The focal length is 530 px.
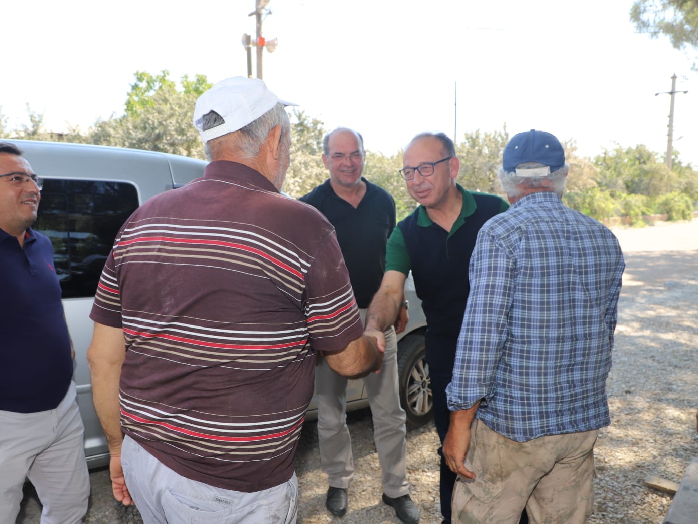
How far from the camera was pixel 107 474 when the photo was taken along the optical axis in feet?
12.3

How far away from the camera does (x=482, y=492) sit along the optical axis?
1.96 meters

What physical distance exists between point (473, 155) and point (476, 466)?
88.7ft

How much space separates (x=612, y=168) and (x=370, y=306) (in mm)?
42729

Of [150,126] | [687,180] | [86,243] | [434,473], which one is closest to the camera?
[86,243]

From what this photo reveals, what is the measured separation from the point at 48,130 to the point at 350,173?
23666 millimetres

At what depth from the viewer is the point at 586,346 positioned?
1.92 m

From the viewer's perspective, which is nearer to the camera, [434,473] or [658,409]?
[434,473]

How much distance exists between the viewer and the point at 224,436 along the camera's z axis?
4.72 feet

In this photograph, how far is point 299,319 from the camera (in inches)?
57.7

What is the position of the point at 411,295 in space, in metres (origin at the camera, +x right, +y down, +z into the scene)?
(0.50, 0.26, 4.21)

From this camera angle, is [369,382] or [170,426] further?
[369,382]

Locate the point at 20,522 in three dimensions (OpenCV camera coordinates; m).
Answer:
(-1.92, 1.52, 3.16)

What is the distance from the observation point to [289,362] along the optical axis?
1480 millimetres

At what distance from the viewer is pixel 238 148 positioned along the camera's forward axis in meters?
1.51

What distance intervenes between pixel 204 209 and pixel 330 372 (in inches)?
87.1

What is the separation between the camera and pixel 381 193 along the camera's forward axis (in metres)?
3.67

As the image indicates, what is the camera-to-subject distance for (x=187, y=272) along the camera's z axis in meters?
1.38

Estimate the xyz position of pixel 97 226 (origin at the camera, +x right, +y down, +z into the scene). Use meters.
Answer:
(-1.43, -0.20, 3.07)

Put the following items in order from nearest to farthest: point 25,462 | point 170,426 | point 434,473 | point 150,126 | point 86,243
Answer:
point 170,426 < point 25,462 < point 86,243 < point 434,473 < point 150,126

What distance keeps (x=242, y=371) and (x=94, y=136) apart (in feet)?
85.4

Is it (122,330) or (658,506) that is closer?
(122,330)

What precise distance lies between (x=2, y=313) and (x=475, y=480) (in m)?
2.03
